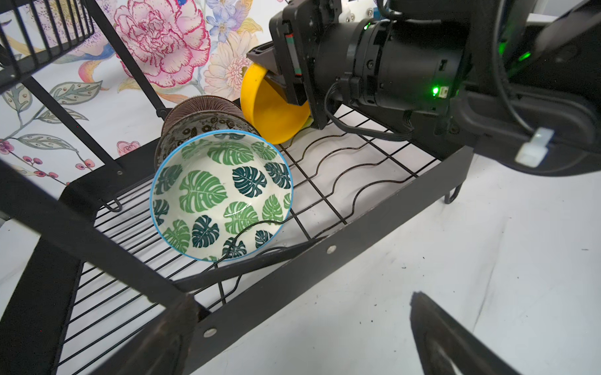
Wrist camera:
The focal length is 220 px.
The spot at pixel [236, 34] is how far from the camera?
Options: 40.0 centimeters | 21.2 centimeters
40.0 centimeters
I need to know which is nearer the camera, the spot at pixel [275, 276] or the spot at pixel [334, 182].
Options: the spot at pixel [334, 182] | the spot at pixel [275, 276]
the spot at pixel [275, 276]
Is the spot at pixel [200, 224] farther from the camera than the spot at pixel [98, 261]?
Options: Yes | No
Yes
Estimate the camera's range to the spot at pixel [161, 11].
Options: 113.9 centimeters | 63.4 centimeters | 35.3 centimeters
35.3 centimeters
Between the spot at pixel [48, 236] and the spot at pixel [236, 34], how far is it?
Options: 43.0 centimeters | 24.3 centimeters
43.0 centimeters
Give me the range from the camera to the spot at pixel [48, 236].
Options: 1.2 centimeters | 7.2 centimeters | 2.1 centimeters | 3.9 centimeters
7.2 centimeters
